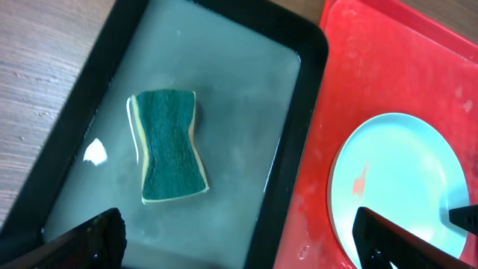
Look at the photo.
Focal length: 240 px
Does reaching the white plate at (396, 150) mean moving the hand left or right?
Easy: right.
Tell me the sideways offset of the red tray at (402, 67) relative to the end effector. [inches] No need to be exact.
I'd say 8 in to the right.
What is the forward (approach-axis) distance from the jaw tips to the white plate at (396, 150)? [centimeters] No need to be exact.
Roughly 18 cm ahead of the tips.
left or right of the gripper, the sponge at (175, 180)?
Left, no doubt.
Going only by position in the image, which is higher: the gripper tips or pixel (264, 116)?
Pixel (264, 116) is higher in the image.
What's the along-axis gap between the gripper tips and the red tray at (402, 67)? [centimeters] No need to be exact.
25 cm.
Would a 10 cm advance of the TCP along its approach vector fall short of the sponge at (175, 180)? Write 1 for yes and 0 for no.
0
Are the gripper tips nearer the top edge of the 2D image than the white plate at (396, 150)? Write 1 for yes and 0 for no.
0.
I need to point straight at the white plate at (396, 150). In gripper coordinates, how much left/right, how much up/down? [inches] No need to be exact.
You'd move 7 in to the right and 3 in down.
